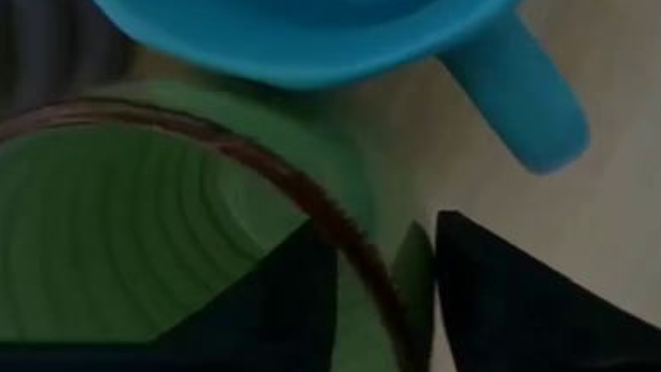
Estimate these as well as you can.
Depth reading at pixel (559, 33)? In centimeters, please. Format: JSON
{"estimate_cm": 19.9}
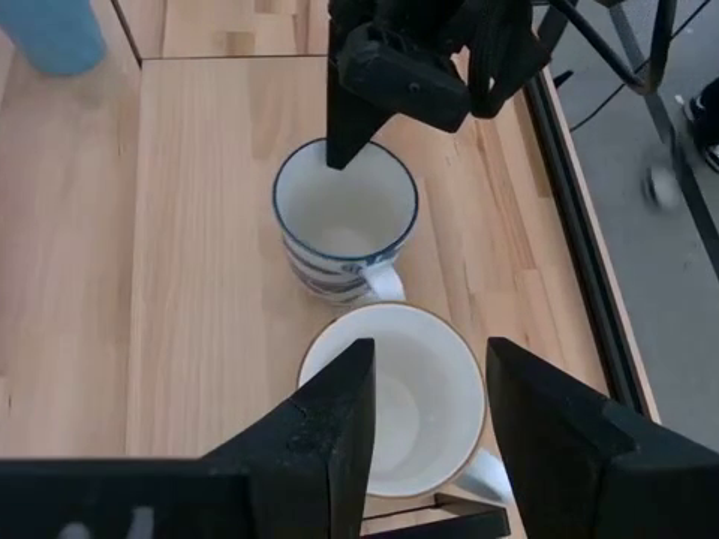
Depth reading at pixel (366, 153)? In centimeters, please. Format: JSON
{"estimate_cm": 30.1}
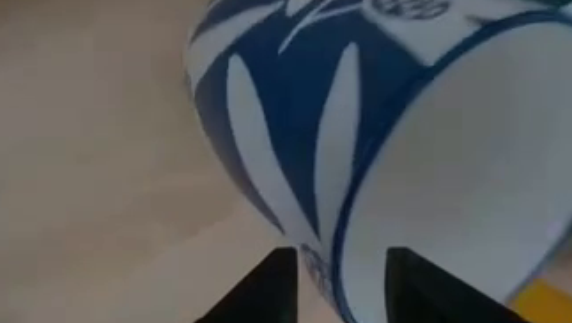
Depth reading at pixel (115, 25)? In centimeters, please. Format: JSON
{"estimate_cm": 17.7}
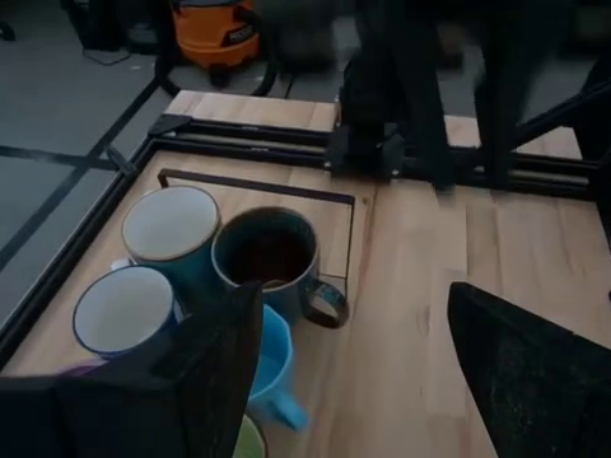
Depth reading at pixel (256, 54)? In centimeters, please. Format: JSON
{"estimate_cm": 283.4}
